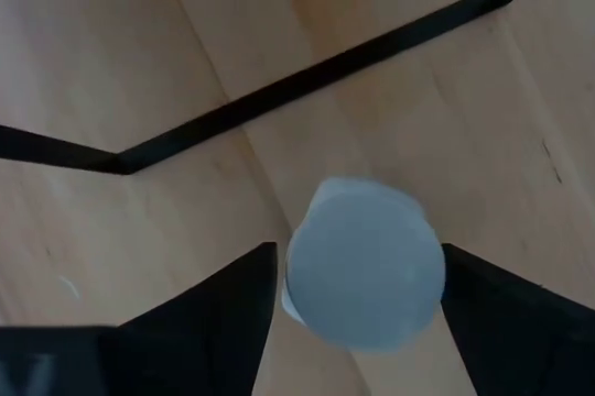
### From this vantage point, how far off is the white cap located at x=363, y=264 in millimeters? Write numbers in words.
Eighty-six millimetres.

